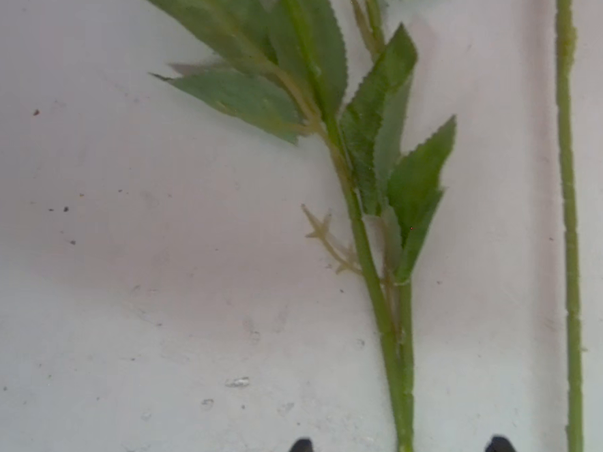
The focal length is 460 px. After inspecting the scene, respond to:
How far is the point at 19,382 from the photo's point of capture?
0.17 m

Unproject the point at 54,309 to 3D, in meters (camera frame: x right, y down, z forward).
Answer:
(-0.079, 0.026, 0.175)

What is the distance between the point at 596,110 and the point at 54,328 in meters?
0.21

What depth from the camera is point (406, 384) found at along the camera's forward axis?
0.16m

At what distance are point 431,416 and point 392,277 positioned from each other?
0.05 meters

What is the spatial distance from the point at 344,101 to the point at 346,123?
1.4 cm

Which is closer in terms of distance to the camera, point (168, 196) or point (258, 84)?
point (258, 84)

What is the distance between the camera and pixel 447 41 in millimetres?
168

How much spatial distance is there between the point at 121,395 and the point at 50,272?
0.05 meters

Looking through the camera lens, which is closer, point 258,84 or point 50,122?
point 258,84

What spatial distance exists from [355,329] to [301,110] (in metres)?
0.07

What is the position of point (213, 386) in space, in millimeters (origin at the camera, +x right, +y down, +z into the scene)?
(-27, 51, 167)

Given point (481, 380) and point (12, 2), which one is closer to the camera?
point (481, 380)

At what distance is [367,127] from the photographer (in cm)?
15.6

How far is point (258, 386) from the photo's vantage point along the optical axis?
0.543 feet

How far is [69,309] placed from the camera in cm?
17.5

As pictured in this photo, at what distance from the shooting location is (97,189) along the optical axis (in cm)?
17.7

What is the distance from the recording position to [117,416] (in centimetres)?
17.0

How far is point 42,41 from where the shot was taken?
0.18 metres

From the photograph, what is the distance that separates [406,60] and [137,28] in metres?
0.10

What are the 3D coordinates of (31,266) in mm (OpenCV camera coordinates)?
(-88, 12, 177)
